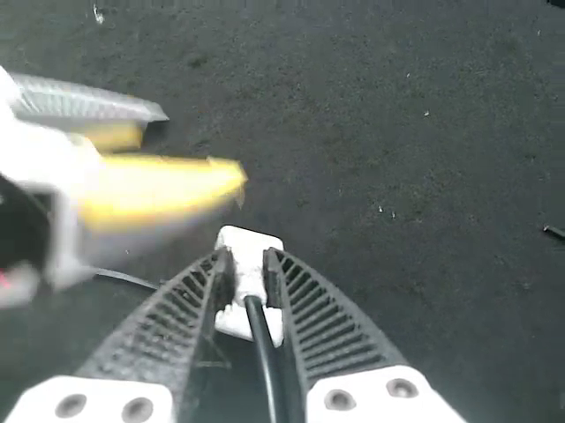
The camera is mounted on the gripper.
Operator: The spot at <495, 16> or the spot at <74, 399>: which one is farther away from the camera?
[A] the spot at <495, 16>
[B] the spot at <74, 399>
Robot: A
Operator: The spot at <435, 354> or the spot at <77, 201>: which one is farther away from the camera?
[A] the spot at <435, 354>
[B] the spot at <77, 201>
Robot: A
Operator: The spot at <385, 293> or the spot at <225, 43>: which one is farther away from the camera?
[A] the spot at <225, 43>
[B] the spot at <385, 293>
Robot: A
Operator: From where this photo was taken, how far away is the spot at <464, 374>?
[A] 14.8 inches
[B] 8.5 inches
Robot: B
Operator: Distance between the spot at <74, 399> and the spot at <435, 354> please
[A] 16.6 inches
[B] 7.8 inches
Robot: B
